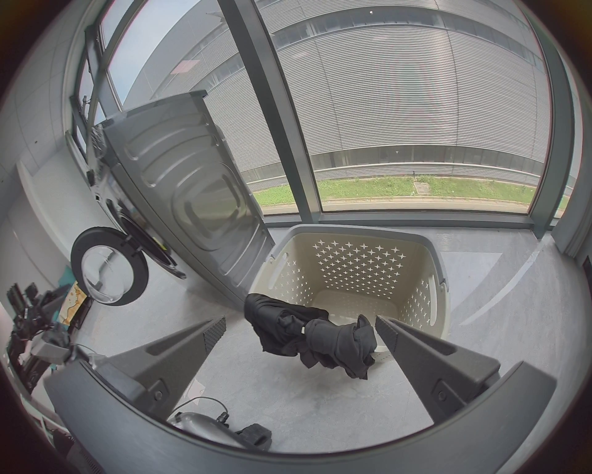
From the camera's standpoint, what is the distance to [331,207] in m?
0.932

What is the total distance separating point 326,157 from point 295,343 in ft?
2.456

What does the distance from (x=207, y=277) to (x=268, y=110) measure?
64.4 cm

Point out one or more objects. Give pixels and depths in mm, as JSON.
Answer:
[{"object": "clothes", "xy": [314, 336], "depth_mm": 258}]

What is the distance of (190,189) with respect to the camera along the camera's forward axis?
0.414 metres

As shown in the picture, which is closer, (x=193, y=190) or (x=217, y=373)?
(x=193, y=190)

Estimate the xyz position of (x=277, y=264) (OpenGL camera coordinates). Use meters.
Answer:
(-0.050, -0.075, -0.420)

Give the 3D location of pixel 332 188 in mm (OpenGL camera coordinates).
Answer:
(196, 259, -836)

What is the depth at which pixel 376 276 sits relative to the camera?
45.7cm

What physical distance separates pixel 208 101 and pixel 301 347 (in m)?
1.091

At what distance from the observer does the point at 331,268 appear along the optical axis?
1.717 ft

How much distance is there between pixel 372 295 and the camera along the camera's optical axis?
542 mm

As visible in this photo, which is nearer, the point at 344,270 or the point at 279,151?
the point at 344,270

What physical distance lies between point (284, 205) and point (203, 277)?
68.2cm

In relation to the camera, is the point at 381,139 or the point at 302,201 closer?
the point at 381,139

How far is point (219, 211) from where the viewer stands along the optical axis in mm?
517

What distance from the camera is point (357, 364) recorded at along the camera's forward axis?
224 millimetres

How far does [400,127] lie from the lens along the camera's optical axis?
0.496m
